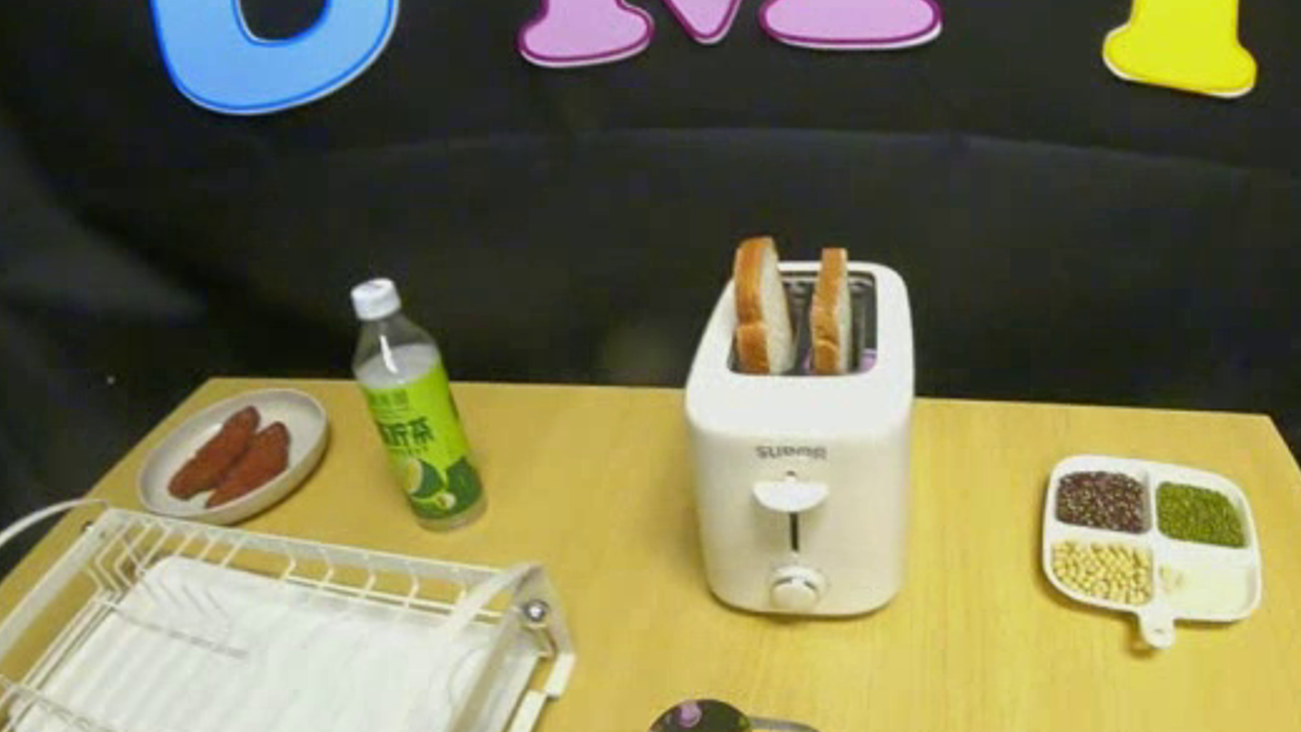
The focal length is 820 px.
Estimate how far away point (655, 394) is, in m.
0.711
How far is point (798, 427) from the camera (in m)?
0.398
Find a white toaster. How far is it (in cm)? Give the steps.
Location: (795, 432)
Edges: (693, 438), (908, 438)
Size in the image = 908 - 693 = 215 px
Real size ≈ 10.8 cm
Depth = focal length × real size / size in the image = 820 × 10.8 / 215 = 41.2 cm
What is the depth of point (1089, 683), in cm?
40.8
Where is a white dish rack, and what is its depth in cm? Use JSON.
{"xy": [271, 695], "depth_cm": 45.0}
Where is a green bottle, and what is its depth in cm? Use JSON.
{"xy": [394, 349], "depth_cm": 50.9}
